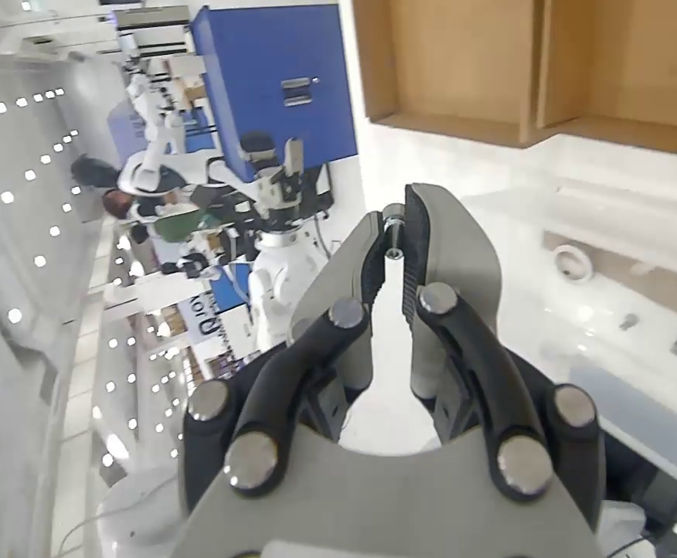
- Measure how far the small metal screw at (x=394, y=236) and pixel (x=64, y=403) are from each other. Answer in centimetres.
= 639
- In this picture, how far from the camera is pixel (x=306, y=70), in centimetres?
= 138
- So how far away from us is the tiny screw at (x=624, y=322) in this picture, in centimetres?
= 38
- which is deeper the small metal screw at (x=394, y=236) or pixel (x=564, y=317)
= pixel (x=564, y=317)
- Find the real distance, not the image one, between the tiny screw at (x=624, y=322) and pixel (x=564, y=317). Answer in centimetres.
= 8
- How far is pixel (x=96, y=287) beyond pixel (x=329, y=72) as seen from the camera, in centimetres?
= 476
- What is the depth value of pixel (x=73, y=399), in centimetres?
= 529
